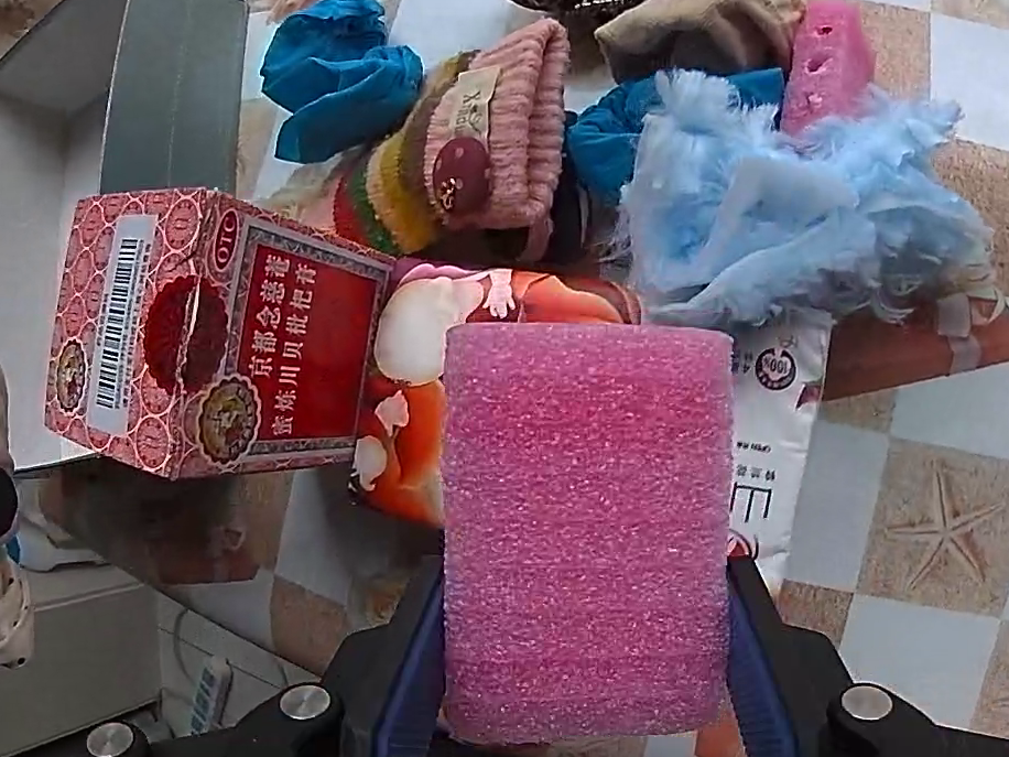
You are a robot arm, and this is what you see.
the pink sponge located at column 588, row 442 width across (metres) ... 0.045
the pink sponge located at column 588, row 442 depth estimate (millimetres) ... 104
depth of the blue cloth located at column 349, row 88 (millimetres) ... 250
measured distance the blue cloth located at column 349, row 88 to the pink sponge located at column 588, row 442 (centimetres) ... 22.1
